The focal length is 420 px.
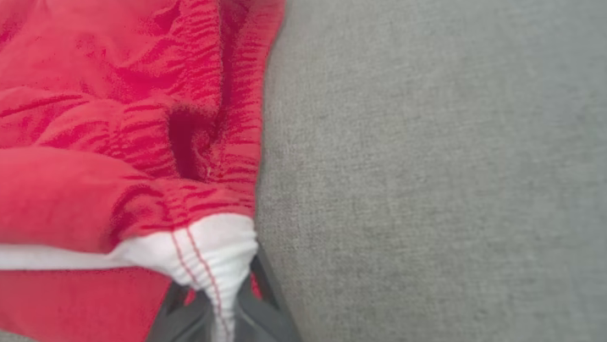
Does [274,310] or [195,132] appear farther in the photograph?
[195,132]

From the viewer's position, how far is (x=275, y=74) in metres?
0.170

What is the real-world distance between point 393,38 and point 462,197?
0.230ft

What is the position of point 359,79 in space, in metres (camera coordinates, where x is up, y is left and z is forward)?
(0.032, -0.019, 0.159)

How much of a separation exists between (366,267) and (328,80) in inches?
2.88

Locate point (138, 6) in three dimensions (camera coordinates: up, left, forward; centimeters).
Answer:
(7.0, 7.0, 17.5)

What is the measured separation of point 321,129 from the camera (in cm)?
14.9

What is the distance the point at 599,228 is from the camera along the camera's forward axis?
117 millimetres

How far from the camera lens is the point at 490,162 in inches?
5.18

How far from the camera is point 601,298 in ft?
0.355

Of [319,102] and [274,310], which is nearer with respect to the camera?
[274,310]

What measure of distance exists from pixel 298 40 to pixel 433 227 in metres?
0.096

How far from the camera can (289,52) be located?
176mm

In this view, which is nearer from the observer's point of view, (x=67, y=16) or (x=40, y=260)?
(x=40, y=260)

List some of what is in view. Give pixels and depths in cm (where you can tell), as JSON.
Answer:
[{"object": "grey cushion", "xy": [522, 169], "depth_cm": 12.9}, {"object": "red shorts", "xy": [57, 128]}]

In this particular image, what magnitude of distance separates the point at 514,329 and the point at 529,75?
80 mm

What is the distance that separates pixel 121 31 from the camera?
17.5 cm

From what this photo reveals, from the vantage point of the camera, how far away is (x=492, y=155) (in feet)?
0.437
